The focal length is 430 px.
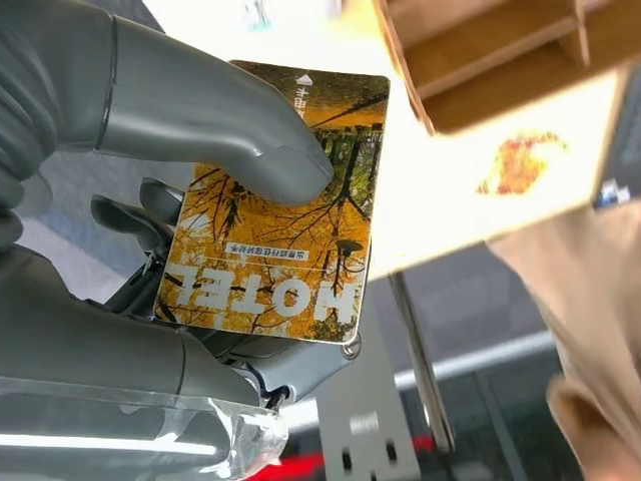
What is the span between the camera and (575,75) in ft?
0.845

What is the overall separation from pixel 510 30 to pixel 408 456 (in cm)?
87.2

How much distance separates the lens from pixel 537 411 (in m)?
2.861

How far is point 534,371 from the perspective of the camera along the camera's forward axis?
2981 mm

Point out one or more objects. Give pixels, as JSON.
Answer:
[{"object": "key", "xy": [278, 205]}]

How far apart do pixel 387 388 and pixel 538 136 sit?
2.321 feet

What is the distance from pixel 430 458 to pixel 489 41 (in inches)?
37.45

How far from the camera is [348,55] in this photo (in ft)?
1.188

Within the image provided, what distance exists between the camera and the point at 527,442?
110.08 inches

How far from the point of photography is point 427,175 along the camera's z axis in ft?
1.658

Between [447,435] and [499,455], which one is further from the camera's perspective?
[499,455]

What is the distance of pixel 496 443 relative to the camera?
9.368 ft

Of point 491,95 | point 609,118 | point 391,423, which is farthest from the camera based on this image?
point 391,423

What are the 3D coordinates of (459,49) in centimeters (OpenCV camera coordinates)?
(8.4, -11.6, 26.2)

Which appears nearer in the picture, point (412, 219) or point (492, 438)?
point (412, 219)

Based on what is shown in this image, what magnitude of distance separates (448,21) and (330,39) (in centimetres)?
10.0

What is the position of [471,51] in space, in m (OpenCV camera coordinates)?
(0.090, -0.113, 0.258)

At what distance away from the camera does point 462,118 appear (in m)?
0.277
